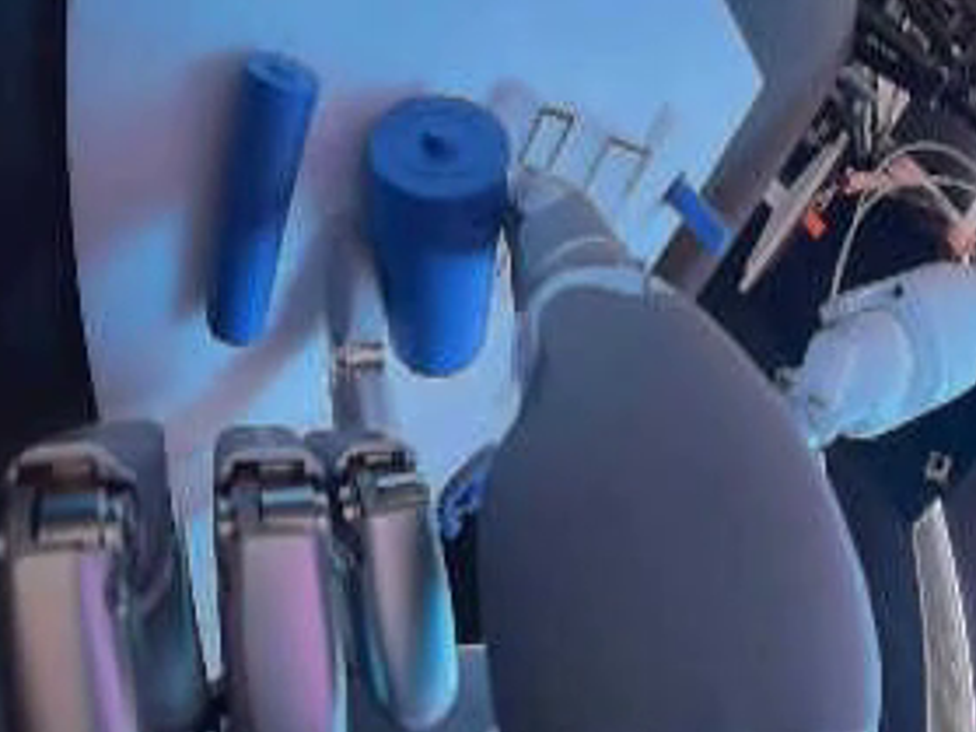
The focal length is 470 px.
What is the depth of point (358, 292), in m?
0.142
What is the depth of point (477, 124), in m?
0.114
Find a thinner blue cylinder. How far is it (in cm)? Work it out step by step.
Position in the image: (264, 187)
Endpoints: (228, 344), (282, 59)
Size in pixels = sqrt((282 - 228)^2 + (344 - 59)^2) = 290 px
True size: about 5.0 cm
Distance from the camera = focal length * true size / size in pixels = 470 * 5.0 / 290 = 8.1 cm
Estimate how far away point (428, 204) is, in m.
0.106
